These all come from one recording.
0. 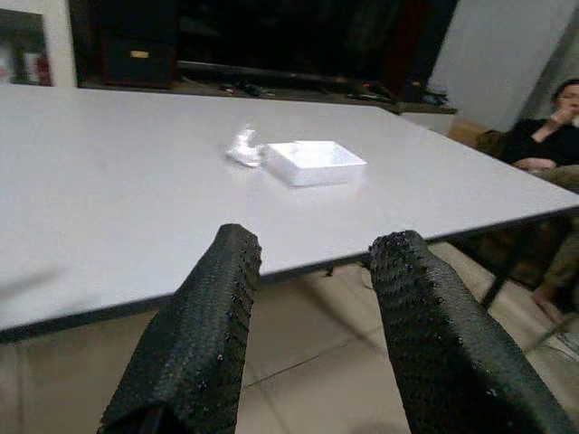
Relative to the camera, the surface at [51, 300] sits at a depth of twenty-eight centimetres.
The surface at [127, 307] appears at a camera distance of twenty-nine centimetres.
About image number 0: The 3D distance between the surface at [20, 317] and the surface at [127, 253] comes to ten centimetres.
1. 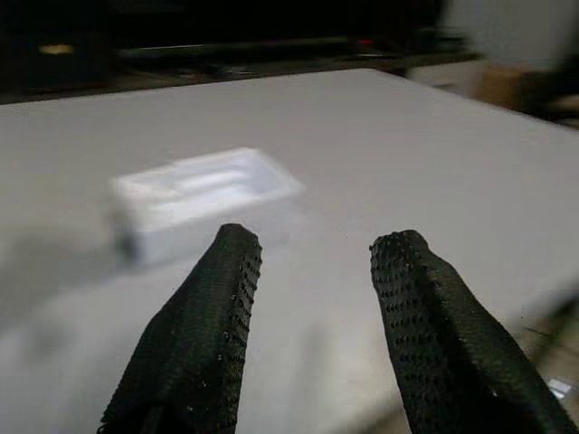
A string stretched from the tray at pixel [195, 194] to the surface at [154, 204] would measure four centimetres.
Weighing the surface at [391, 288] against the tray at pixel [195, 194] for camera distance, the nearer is the surface at [391, 288].
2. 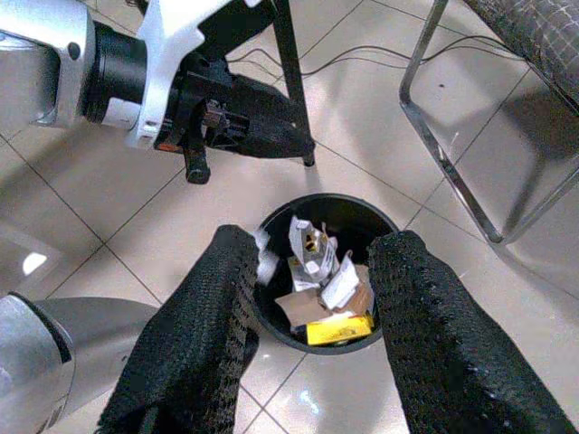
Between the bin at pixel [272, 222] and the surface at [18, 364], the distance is thirty-seven centimetres.
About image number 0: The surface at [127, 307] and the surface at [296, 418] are seventy-nine centimetres apart.
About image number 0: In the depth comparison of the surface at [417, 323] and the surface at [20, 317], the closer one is the surface at [417, 323].
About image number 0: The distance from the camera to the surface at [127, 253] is thirty-four centimetres.
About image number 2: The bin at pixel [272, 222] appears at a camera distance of fifty-seven centimetres.
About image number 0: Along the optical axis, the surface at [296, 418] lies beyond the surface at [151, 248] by fifty-seven centimetres.
